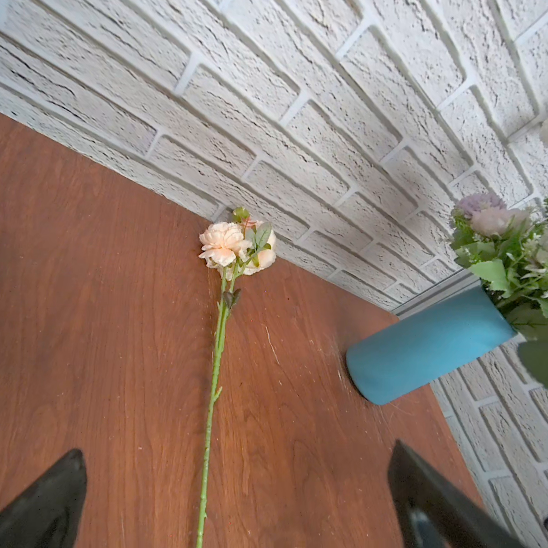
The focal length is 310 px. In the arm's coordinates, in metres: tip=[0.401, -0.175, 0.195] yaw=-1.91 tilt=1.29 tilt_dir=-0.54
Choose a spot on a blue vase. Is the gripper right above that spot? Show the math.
Blue vase: pixel (425, 345)
Where the gripper would land: (71, 537)
Error right in the image ≈ 0.365 m
Error up in the image ≈ 0.208 m
Image right, in the arm's axes = (cos(yaw), sin(yaw)) = (cos(-1.91), sin(-1.91)) = (-0.333, -0.943)
Image up, in the arm's axes = (-sin(yaw), cos(yaw)) = (0.943, -0.333)
Move = error right × image right + error up × image up = 0.365 × (-0.333, -0.943) + 0.208 × (0.943, -0.333) = (0.075, -0.413) m
New position = tip + move = (0.401, -0.175) + (0.075, -0.413) = (0.476, -0.588) m
Distance to move = √(0.075² + (-0.413)²) = 0.420 m
Lined up (within 0.02 m)? 0.420 ≥ 0.02, so no
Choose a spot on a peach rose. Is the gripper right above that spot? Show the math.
Peach rose: pixel (226, 244)
Where the gripper would land: (71, 537)
Error right in the image ≈ 0.080 m
Error up in the image ≈ 0.287 m
Image right, in the arm's axes = (cos(yaw), sin(yaw)) = (cos(-1.91), sin(-1.91)) = (-0.333, -0.943)
Image up, in the arm's axes = (-sin(yaw), cos(yaw)) = (0.943, -0.333)
Move = error right × image right + error up × image up = 0.080 × (-0.333, -0.943) + 0.287 × (0.943, -0.333) = (0.244, -0.171) m
New position = tip + move = (0.401, -0.175) + (0.244, -0.171) = (0.645, -0.346) m
Distance to move = √(0.244² + (-0.171)²) = 0.298 m
Lined up (within 0.02 m)? 0.298 ≥ 0.02, so no
